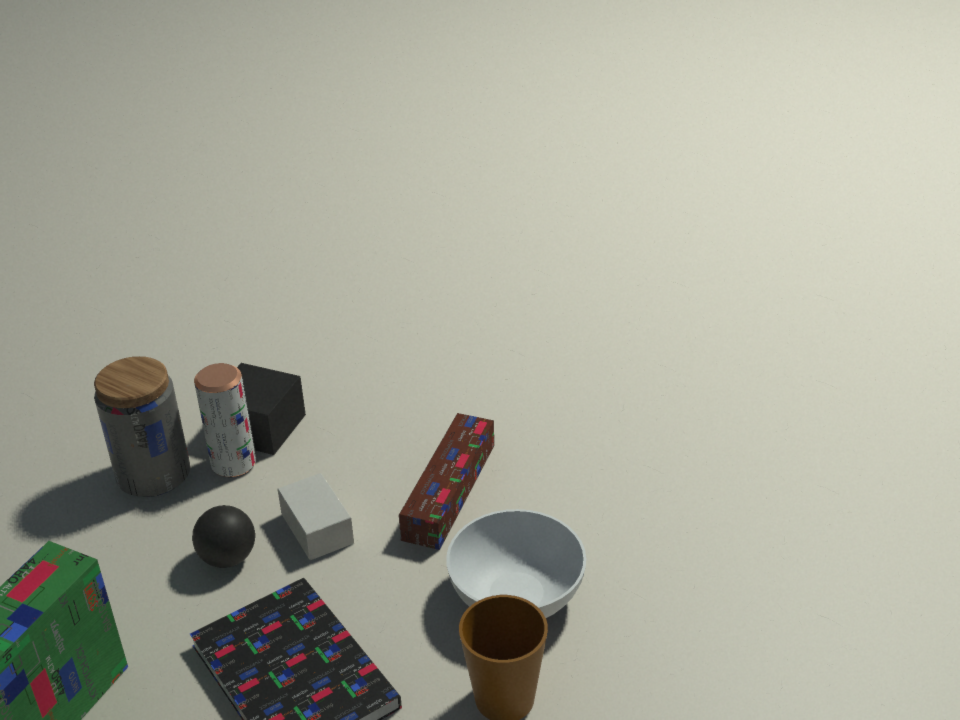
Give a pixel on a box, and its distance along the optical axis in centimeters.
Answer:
(316, 516), 137.8 centimeters

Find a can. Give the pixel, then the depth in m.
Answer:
(225, 419), 1.437 m

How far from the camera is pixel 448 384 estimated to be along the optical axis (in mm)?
1626

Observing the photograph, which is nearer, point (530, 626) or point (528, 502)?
point (530, 626)

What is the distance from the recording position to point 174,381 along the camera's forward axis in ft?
5.400

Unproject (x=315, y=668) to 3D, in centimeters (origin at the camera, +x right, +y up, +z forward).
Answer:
(-16.0, -30.0, 123.7)

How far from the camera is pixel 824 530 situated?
1.397 meters

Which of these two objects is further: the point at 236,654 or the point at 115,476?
the point at 115,476

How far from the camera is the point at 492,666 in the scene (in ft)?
3.736

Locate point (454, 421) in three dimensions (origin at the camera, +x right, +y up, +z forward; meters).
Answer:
(-0.030, -0.073, 1.501)

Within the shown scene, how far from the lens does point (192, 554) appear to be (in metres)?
1.392

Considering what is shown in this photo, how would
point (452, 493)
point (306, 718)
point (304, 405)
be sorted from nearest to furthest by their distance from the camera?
point (306, 718), point (452, 493), point (304, 405)

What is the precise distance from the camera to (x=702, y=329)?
1.709 metres

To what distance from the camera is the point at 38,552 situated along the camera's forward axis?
1.185 meters

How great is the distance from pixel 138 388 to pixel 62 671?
339 mm

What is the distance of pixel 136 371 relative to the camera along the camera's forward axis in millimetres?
1419

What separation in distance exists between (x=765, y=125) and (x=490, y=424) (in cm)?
97.2

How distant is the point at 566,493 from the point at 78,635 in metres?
0.556

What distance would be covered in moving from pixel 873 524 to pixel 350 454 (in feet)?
1.985
